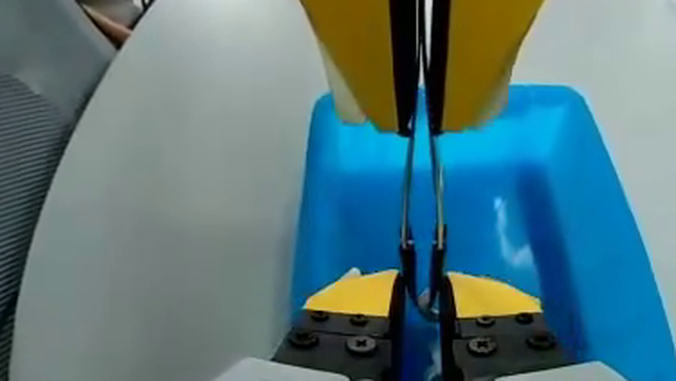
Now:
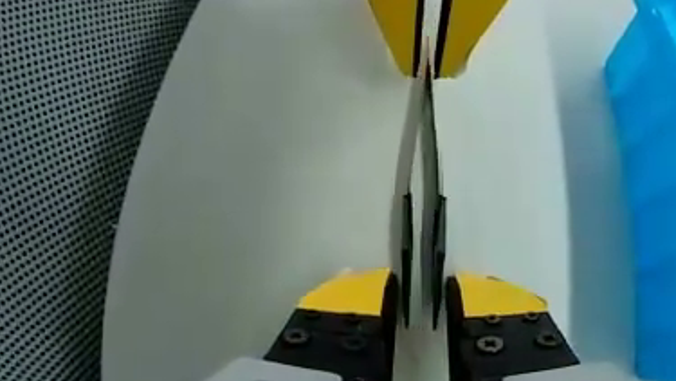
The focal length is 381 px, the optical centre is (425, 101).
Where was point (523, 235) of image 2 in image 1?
[229, 326]
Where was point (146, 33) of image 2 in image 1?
[40, 162]
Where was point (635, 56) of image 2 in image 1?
[327, 163]
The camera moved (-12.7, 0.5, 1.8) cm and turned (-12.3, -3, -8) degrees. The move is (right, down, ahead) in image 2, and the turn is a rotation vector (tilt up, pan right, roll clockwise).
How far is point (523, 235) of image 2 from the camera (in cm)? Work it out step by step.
Same point in image 1: (229, 326)
Lens distortion: too large to triangulate
Depth ≈ 13.4 cm
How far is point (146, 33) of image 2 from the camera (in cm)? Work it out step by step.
Same point in image 1: (40, 162)
Lens distortion: too large to triangulate
Depth ≈ 17.3 cm
